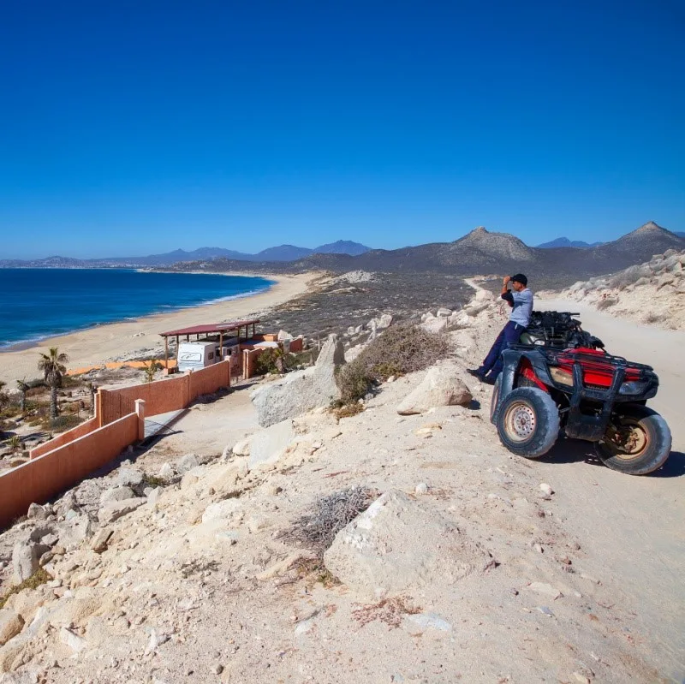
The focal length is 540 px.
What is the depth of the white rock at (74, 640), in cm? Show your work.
Edge pixels: (60, 629), (83, 649)
Real span ≈ 22.6 cm
Span in the image = √((83 - 60)² + (649 - 629)²) = 30 px
Distance from the camera = focal length · real span / span in the image = 540 · 22.6 / 30 = 406.8 cm
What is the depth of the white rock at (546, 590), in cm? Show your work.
Edge pixels: (529, 583), (561, 597)
Real span ≈ 23.9 cm
Span in the image = √((561 - 529)² + (597 - 583)²) = 35 px
Distance from the camera = focal length · real span / span in the image = 540 · 23.9 / 35 = 368.7 cm
